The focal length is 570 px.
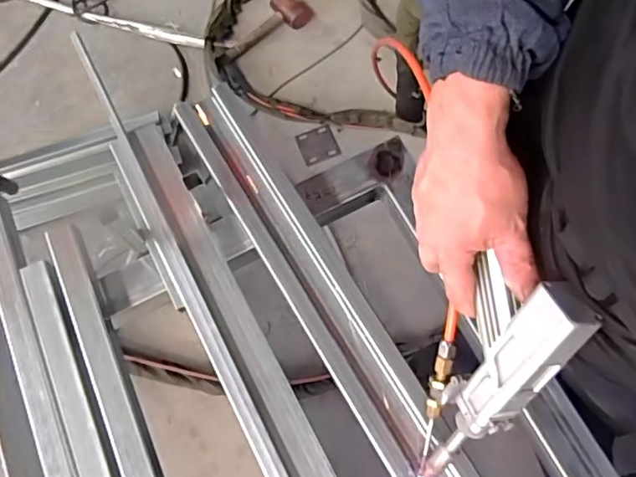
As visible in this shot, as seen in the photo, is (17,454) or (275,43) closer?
(17,454)

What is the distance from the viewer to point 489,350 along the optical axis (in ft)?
1.419

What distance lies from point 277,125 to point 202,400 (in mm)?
778

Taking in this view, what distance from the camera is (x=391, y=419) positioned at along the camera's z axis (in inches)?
21.64

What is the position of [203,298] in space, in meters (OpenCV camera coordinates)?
(-0.122, 0.064, 0.611)

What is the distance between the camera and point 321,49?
5.767ft

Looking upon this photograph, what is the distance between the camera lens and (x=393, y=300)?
141.8cm

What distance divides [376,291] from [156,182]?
852mm

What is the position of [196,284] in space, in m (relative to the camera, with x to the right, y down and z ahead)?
(-0.132, 0.050, 0.620)

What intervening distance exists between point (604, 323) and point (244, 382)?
344mm

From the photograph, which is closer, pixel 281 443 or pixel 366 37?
pixel 281 443

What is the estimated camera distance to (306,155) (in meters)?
1.610

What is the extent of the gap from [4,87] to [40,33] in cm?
21.7

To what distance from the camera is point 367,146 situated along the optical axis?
1613 mm

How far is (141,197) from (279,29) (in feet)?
4.124

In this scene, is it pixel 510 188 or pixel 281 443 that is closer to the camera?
pixel 510 188

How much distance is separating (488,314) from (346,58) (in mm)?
1427

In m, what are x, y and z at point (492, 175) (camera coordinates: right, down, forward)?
(0.120, -0.043, 0.394)

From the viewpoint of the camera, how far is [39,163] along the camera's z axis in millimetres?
1601

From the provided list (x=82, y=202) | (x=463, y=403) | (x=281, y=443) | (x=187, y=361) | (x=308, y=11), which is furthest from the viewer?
(x=308, y=11)

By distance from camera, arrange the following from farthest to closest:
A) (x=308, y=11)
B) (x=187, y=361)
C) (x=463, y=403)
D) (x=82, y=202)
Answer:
(x=308, y=11) > (x=82, y=202) > (x=187, y=361) > (x=463, y=403)

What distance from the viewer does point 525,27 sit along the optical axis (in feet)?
1.180

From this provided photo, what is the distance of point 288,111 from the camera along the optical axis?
5.381ft
